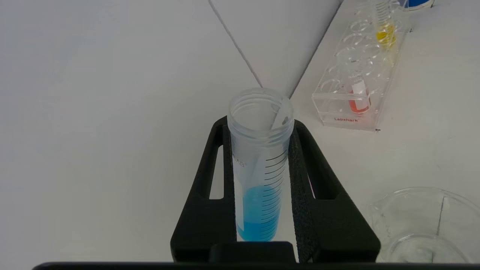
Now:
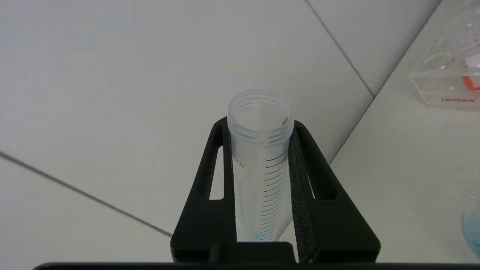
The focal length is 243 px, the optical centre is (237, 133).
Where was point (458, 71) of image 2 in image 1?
[345, 96]
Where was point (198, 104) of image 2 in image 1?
[94, 123]
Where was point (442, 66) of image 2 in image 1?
[335, 91]
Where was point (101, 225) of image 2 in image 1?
out of view
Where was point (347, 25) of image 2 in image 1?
[255, 47]
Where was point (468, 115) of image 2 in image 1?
[352, 132]
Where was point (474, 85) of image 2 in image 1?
[357, 108]
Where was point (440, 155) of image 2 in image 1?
[336, 167]
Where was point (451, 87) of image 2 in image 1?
[342, 109]
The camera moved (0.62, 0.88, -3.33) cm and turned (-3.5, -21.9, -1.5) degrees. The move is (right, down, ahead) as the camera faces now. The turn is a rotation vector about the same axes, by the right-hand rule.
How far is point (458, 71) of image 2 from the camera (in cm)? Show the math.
Match in image 1: (345, 96)
Lens distortion: small
Without the rotation = (345, 96) rotated by (3.5, 21.9, 1.5) degrees = (492, 71)
Shift in x = 492 - 458 = 34 px
Pixels from centre = 492 - 237 = 255 px
Depth = (focal length * move right - pixels from centre * move ahead) / shift = (243 * 0.62 - 255 * (-3.33)) / 34 = (150.66 - (-849.15)) / 34 = 999.81 / 34 = 29.4 cm
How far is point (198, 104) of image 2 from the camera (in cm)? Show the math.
Match in image 1: (94, 123)
Lens distortion: small
Without the rotation = (94, 123) rotated by (3.5, 21.9, 1.5) degrees = (200, 108)
Shift in y = 108 - 104 = 4 px, too small to triangulate
Depth by eye: about 33.7 cm
